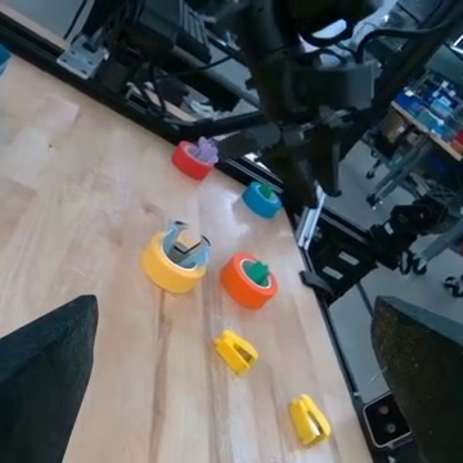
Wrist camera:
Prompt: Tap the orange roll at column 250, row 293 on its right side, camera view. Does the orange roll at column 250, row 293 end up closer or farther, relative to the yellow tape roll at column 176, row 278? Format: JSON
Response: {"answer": "closer"}

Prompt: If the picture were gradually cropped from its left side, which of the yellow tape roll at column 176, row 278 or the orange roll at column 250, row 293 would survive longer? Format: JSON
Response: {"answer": "the orange roll"}

